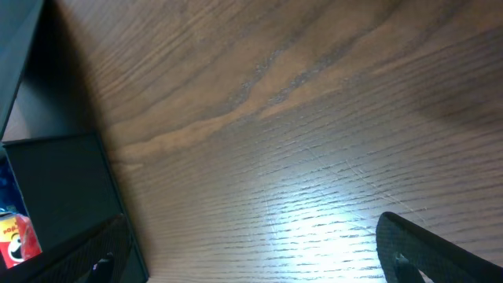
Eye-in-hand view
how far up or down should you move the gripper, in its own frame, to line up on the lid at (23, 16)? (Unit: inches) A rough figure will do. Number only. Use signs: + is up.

3

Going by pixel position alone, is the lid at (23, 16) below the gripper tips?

no

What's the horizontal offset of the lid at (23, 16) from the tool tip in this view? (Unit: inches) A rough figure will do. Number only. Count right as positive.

-11

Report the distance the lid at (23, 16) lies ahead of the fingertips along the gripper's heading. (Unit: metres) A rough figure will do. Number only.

0.27

